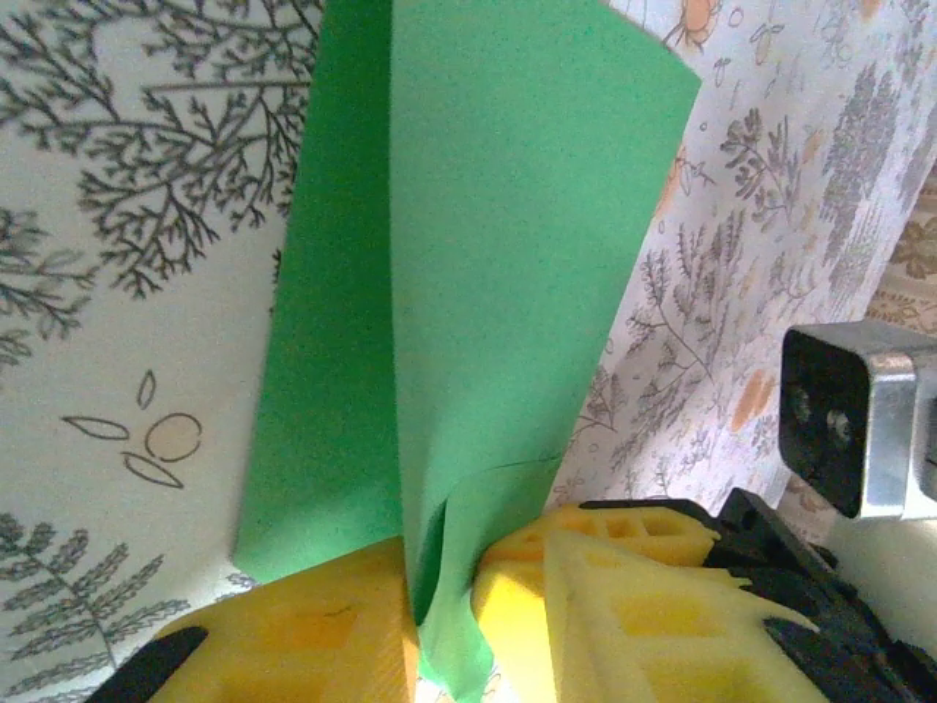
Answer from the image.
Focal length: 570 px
> Q: lateral offset of the green paper at 324,476 from the end effector's fingertips. Tell me briefly.
Just about 2.8 cm to the left.
> vertical offset, wrist-cam image, gripper line to the green paper at 324,476
Tell me briefly.
Jog 1.0 cm up.
> How far ahead of the fingertips, in the direction they point, is the green paper at 324,476? Tell me briefly.
Still 0.9 cm.
